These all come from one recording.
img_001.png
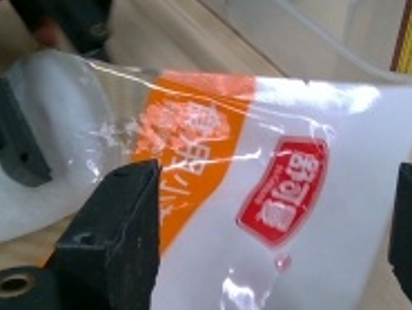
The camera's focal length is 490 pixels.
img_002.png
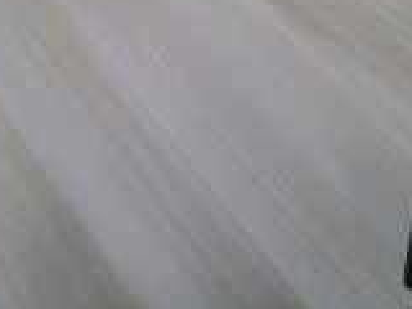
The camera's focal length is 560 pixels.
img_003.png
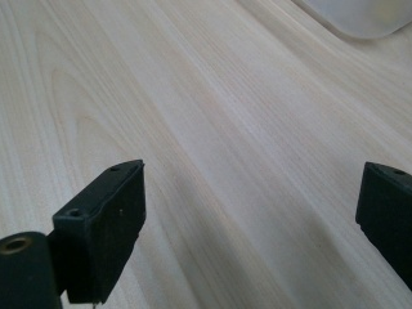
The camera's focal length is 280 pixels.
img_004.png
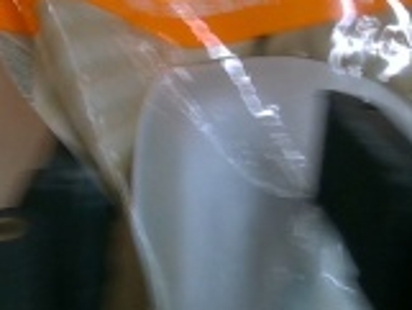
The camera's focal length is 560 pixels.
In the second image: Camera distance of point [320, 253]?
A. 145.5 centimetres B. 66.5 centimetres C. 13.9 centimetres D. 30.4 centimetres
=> C
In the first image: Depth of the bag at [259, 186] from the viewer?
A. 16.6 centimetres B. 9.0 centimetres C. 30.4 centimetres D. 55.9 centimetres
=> A
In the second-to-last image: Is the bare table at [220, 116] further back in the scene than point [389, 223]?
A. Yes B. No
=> A
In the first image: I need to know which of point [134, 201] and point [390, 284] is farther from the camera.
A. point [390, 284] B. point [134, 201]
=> A
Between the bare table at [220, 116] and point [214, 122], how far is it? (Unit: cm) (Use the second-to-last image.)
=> 0.5 centimetres
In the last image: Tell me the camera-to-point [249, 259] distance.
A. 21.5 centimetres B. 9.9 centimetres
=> B
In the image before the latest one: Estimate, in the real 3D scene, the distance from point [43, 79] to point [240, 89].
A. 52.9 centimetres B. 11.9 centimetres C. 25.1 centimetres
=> B
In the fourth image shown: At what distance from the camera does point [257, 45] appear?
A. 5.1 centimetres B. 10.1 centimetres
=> B
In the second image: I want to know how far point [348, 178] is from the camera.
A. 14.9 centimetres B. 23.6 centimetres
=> A
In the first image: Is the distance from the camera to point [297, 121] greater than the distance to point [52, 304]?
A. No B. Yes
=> B
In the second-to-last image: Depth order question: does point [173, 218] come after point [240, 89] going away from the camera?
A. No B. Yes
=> A
